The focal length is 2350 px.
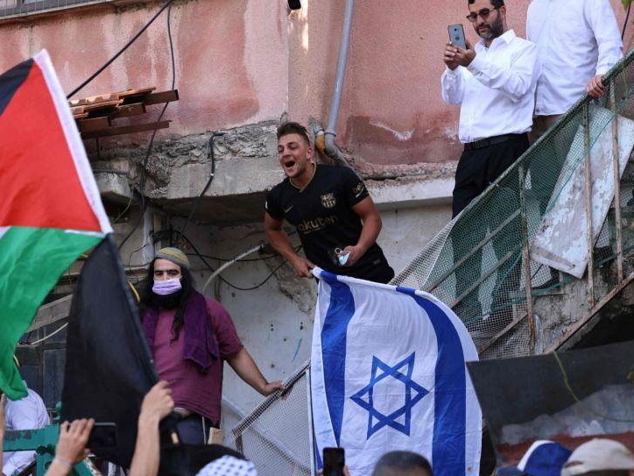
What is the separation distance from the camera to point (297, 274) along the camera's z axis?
65.1ft

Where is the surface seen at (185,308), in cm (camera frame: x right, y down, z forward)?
(-83, 44, 1473)

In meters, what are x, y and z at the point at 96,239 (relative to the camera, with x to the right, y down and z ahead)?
(-0.94, 0.01, 10.02)

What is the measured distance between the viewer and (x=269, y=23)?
1836cm

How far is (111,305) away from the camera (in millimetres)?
9863

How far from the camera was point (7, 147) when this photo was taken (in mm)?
10743

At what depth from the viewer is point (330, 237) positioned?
15735 millimetres

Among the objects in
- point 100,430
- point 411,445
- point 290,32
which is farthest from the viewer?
point 290,32

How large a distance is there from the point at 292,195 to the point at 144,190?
9.58ft

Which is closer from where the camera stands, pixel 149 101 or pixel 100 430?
pixel 100 430

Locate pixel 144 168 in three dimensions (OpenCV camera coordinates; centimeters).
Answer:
(-136, -54, 1852)

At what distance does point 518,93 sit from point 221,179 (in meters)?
3.47

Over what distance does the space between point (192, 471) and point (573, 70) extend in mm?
7084

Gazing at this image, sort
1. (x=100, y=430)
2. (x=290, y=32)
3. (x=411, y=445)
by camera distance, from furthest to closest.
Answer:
(x=290, y=32) → (x=411, y=445) → (x=100, y=430)

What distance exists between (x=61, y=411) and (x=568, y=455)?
2.13 metres

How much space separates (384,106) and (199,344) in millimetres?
5686

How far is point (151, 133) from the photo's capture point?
737 inches

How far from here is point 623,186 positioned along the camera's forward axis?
1384 cm

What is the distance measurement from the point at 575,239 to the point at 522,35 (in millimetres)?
4914

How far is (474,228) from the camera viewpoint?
14677mm

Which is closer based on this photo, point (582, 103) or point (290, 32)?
point (582, 103)

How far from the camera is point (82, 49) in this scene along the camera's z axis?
63.6 feet
